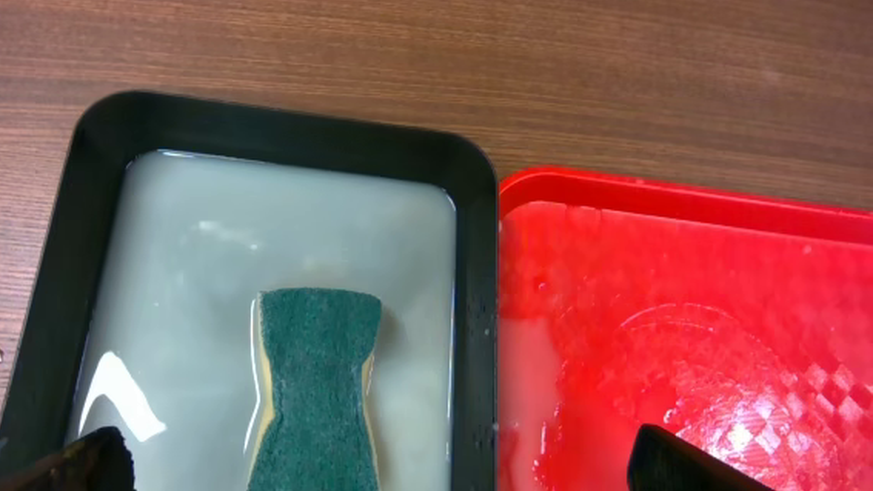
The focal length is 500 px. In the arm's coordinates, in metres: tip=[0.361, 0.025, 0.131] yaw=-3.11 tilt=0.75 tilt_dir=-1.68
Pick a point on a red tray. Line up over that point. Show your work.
Red tray: at (685, 293)
Spot straight below the gripper: (342, 437)
Offset right in the image ≈ 0.190 m
Offset up in the image ≈ 0.076 m
Image right, in the arm's axes = (cos(yaw), sin(yaw)) = (cos(-3.11), sin(-3.11)) = (-1.000, -0.032)
Image up, in the arm's axes = (-sin(yaw), cos(yaw)) = (0.032, -1.000)
Move = offset right × image right + offset up × image up = 0.190 × (-1.000, -0.032) + 0.076 × (0.032, -1.000) = (-0.188, -0.082) m
Target = tip + move = (0.361, 0.025) + (-0.188, -0.082) = (0.173, -0.057) m
Length of the move = √((-0.188)² + (-0.082)²) = 0.205 m
Already lined up (within 0.02 m)? 0.205 ≥ 0.02, so no
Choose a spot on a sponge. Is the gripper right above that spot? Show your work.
Sponge: at (313, 468)
Spot straight below the gripper: (342, 437)
Offset right in the image ≈ -0.010 m
Offset up in the image ≈ -0.012 m
Image right, in the arm's axes = (cos(yaw), sin(yaw)) = (cos(-3.11), sin(-3.11)) = (-1.000, -0.032)
Image up, in the arm's axes = (-sin(yaw), cos(yaw)) = (0.032, -1.000)
Move = offset right × image right + offset up × image up = -0.010 × (-1.000, -0.032) + (-0.012) × (0.032, -1.000) = (0.010, 0.012) m
Target = tip + move = (0.361, 0.025) + (0.010, 0.012) = (0.371, 0.037) m
Length of the move = √(0.010² + 0.012²) = 0.016 m
Lined up (within 0.02 m)? 0.016 < 0.02, so yes
